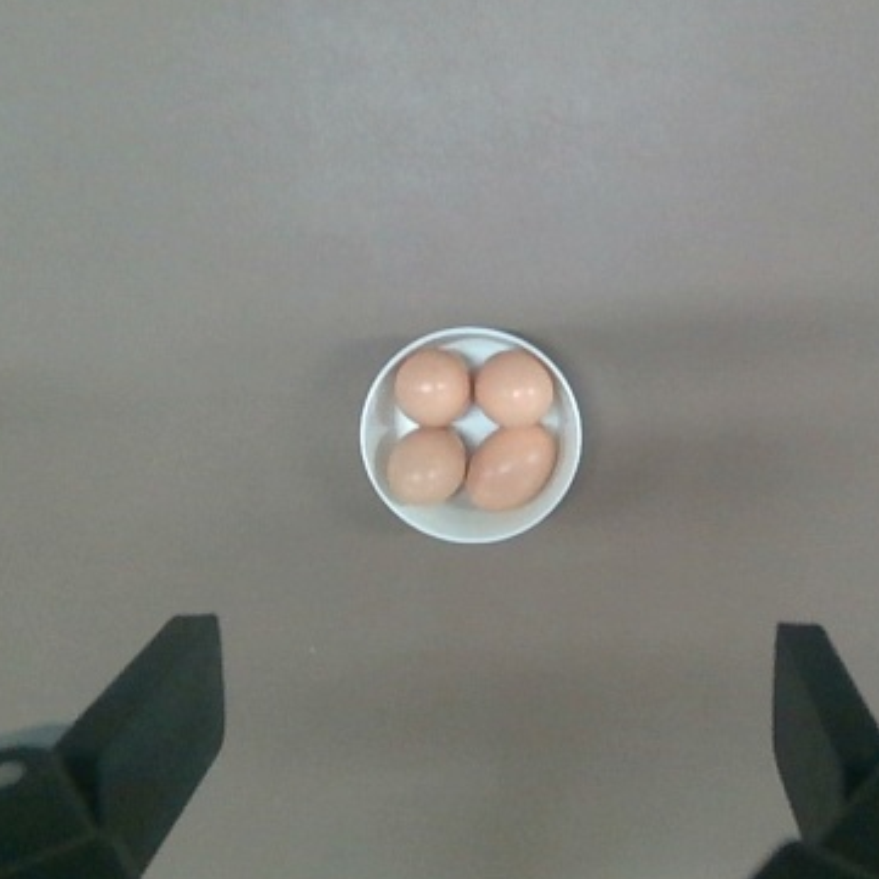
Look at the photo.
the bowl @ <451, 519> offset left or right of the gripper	50 mm to the left.
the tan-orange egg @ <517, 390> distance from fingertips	334 mm.
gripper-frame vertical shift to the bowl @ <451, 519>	100 mm down.
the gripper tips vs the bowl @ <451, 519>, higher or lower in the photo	Lower.
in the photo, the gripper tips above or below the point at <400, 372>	Below.
